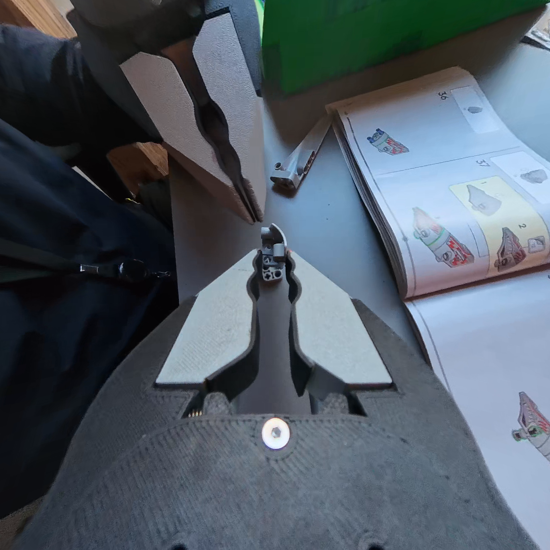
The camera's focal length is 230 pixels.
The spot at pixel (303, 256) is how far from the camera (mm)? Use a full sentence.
The z-distance from the camera to the spot at pixel (303, 256) is 189 mm.
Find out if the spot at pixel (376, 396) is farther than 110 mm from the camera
no
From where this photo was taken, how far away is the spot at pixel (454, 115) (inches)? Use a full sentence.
In this image, the depth of the spot at pixel (454, 115) is roughly 7.9 in.
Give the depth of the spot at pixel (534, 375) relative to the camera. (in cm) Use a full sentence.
The spot at pixel (534, 375) sits 14.6 cm from the camera.
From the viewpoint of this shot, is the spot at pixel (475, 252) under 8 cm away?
no
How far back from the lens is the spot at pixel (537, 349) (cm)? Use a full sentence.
Looking through the camera, the spot at pixel (537, 349) is about 14.9 cm away.
